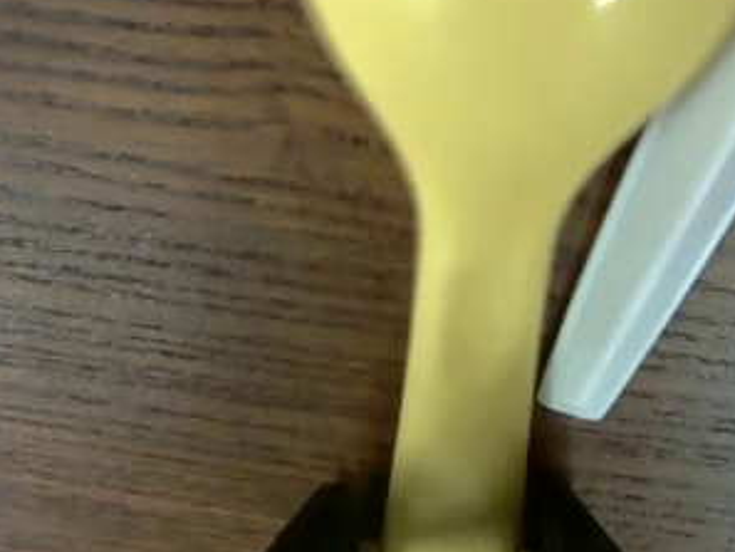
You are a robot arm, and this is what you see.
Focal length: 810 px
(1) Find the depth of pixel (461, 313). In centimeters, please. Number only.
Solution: 7.8
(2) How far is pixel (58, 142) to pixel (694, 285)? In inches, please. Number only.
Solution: 2.5
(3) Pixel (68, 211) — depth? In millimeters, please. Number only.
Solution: 82
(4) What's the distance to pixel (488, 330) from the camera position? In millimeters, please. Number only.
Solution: 79
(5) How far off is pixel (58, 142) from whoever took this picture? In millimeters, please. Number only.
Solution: 78
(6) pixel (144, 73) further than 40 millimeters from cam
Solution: yes
